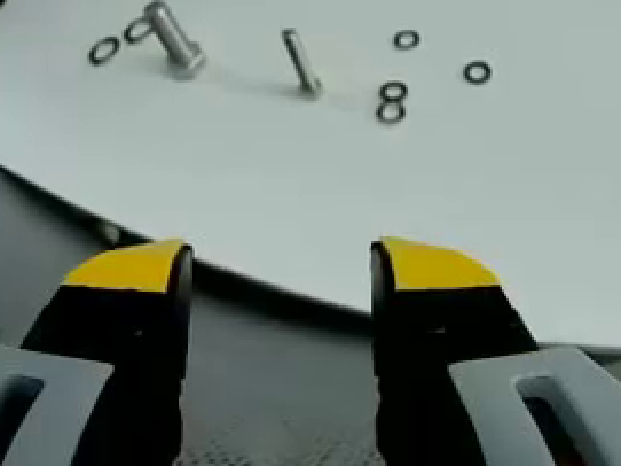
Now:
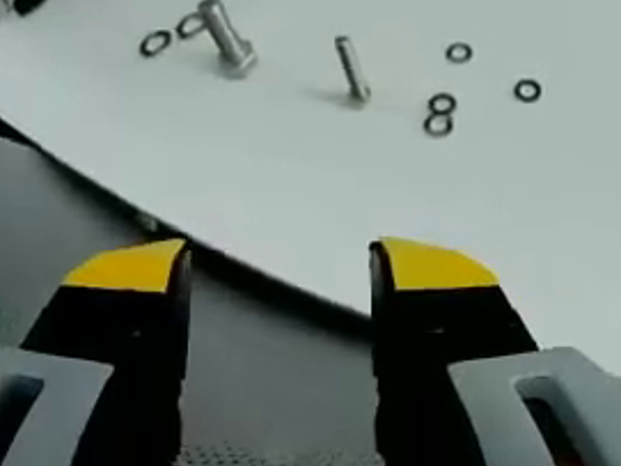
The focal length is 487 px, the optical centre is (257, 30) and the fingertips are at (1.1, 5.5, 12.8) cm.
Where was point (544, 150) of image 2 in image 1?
[498, 130]
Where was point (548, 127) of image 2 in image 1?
[500, 107]
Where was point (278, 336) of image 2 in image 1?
[246, 334]
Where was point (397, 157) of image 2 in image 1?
[351, 149]
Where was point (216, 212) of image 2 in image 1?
[173, 215]
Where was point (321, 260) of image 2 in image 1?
[273, 257]
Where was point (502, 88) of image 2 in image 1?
[452, 71]
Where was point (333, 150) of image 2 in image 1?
[285, 146]
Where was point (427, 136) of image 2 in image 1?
[380, 124]
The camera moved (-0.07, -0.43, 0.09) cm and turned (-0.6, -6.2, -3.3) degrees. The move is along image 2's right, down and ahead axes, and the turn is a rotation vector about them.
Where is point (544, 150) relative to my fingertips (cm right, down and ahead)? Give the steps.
Match in image 1: (498, 130)
Lens distortion: too large to triangulate
Depth ~ 25.2 cm
Right of the camera ~ 17.4 cm
Down from the camera ~ 7.3 cm
Offset = (right, down, depth) - fingertips = (17.4, 7.3, 25.2) - (1.1, 5.5, 12.8) = (16.3, 1.8, 12.4) cm
Is that point where the fingertips would close? no
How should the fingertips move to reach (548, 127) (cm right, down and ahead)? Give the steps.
Match in image 1: (500, 107)
Lens distortion: too large to triangulate
Depth ~ 26.1 cm
Right of the camera ~ 18.2 cm
Down from the camera ~ 6.1 cm
Offset = (right, down, depth) - fingertips = (18.2, 6.1, 26.1) - (1.1, 5.5, 12.8) = (17.1, 0.6, 13.3) cm
Is that point where the fingertips would close? no
